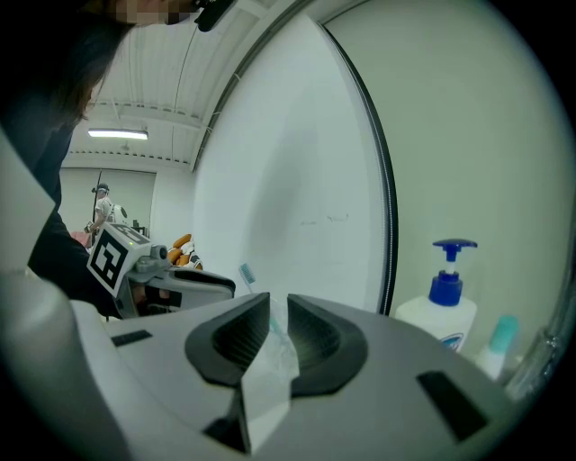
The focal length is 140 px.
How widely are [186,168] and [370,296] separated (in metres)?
4.170

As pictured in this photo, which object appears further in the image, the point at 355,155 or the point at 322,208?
the point at 322,208

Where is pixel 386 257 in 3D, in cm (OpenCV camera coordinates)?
(25.7, 6.9, 28.7)

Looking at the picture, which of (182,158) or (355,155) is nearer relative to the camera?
(355,155)

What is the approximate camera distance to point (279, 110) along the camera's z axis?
0.388 metres

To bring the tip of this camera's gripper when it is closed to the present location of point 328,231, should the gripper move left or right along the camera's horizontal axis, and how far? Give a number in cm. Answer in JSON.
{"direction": "right", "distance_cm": 9.4}

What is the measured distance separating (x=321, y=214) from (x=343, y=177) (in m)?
0.081

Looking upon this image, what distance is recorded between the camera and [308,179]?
0.955 ft

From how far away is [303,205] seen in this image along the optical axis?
0.984ft

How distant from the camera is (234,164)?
0.684 m

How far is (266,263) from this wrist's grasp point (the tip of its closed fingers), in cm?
30.8

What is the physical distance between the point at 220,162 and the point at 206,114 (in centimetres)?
119.1

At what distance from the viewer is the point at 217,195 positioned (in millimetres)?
938

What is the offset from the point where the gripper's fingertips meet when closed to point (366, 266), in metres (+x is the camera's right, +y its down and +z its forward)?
(0.141, 0.007, 0.087)

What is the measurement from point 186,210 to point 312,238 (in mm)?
3671

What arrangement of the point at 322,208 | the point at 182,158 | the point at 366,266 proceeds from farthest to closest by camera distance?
the point at 182,158, the point at 322,208, the point at 366,266

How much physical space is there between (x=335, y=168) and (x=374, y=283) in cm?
22.9

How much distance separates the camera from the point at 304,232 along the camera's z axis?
0.297 m

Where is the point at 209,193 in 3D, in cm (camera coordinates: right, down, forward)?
(-70.8, -34.9, 119.1)

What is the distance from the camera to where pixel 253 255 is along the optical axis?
1.555ft

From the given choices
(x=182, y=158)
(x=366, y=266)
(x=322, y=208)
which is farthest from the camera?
(x=182, y=158)

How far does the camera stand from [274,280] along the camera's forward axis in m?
0.377

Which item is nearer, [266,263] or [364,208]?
[364,208]

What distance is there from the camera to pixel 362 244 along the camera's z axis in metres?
0.201

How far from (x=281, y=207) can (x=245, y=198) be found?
246 millimetres

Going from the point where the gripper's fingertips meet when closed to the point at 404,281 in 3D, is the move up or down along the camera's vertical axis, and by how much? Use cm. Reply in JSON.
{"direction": "down", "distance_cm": 7.2}

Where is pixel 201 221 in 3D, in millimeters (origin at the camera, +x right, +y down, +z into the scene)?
(-979, -90, 1484)
